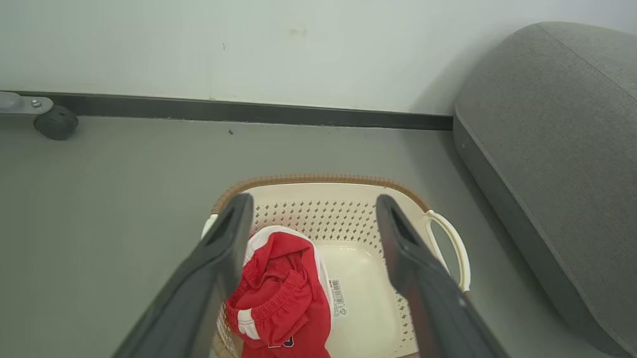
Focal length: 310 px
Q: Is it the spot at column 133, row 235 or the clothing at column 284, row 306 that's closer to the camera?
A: clothing at column 284, row 306
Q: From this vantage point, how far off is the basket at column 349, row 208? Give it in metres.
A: 0.476
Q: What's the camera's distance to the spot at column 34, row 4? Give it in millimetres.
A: 450
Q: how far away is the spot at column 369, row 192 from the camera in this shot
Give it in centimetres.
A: 45.5
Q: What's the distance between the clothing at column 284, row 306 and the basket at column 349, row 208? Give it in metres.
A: 0.183
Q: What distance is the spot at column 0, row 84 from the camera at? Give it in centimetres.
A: 52.4
